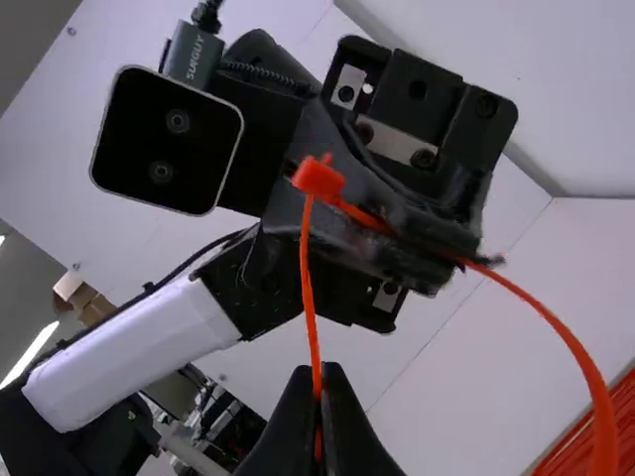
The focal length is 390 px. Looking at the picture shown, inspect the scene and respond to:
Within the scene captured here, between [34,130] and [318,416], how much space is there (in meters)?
0.94

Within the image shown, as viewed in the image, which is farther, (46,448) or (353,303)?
(46,448)

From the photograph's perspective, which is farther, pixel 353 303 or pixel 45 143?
pixel 45 143

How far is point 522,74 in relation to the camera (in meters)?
0.60

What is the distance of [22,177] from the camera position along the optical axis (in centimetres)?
79.0

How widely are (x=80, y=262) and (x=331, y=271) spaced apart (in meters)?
0.83

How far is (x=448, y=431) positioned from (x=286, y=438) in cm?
64.3

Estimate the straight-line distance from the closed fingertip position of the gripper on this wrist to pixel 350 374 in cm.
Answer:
80.8

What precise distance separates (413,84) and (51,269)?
130.63 inches

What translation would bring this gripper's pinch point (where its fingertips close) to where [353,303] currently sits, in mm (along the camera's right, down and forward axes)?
(14, -9, 67)

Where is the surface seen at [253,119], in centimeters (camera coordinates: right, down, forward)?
(-2.5, -4.7, 14.8)

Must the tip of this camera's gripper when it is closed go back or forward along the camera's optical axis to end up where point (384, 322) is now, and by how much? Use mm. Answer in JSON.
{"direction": "forward", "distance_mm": 68}

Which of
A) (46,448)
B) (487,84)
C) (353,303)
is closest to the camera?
(353,303)

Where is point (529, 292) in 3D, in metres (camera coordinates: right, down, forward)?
(0.368, 0.087, 0.677)

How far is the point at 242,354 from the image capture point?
85.2 centimetres

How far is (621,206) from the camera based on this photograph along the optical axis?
2.063 feet

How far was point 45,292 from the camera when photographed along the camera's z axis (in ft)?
9.25

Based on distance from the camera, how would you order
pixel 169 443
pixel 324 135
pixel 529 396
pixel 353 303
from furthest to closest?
pixel 169 443 > pixel 529 396 > pixel 353 303 > pixel 324 135

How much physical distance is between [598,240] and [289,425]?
71.7cm

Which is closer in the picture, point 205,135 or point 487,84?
point 205,135

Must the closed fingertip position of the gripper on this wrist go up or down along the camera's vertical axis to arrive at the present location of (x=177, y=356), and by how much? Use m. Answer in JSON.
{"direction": "down", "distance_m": 0.043}

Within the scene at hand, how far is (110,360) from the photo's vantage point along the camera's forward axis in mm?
273

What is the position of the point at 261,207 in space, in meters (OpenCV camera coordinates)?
(-0.024, -0.014, 0.161)

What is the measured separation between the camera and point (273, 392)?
0.86 meters

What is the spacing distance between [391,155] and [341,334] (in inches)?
29.70

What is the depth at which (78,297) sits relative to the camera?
8.451ft

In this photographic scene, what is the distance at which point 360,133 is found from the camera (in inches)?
4.99
